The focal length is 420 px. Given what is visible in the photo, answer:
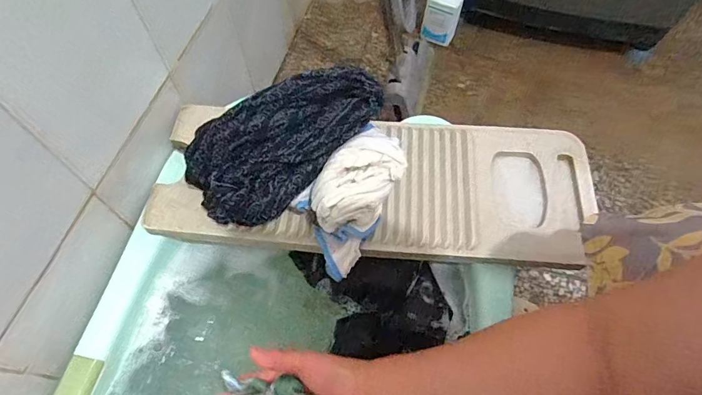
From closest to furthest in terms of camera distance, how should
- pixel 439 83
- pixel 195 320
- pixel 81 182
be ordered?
pixel 81 182 < pixel 195 320 < pixel 439 83

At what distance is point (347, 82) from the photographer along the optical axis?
1.643 ft

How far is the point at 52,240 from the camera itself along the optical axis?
18.36 inches

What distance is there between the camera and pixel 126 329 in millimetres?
528

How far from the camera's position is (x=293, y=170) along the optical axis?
1.567 ft

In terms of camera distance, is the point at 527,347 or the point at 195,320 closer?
the point at 527,347

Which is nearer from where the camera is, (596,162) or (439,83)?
(596,162)

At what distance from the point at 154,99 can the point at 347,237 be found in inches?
13.37

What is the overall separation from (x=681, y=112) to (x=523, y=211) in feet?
2.615

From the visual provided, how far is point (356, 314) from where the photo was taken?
1.775ft

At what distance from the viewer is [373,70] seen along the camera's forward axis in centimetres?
103.5

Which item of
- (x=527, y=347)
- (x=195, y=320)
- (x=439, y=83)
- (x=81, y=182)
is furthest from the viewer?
(x=439, y=83)

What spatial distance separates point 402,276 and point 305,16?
2.646ft

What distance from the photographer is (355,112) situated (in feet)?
1.584

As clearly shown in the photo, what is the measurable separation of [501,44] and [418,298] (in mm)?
828

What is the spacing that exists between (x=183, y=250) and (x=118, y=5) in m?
0.316

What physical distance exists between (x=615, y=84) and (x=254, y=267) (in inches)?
39.62

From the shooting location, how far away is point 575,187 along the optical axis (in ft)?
1.853

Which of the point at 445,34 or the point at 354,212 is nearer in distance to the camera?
the point at 354,212

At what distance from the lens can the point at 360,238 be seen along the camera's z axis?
50.5 centimetres

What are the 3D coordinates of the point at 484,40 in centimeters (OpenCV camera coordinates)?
(34.3, -40.4, 106.7)

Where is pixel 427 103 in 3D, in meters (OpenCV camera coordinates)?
(0.186, -0.228, 1.008)

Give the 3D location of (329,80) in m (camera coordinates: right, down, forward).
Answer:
(-0.026, -0.141, 0.498)
